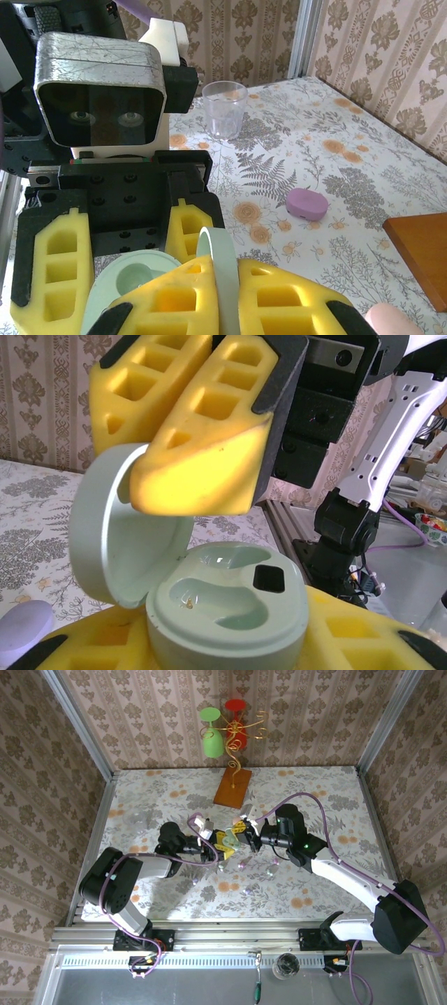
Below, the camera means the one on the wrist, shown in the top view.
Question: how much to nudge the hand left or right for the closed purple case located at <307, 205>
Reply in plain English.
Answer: The side offset from the fingertips to the closed purple case located at <307, 205> works out to 12 centimeters right.

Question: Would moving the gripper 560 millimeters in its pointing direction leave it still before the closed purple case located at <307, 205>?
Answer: nope

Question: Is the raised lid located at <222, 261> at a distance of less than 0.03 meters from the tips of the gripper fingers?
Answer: yep

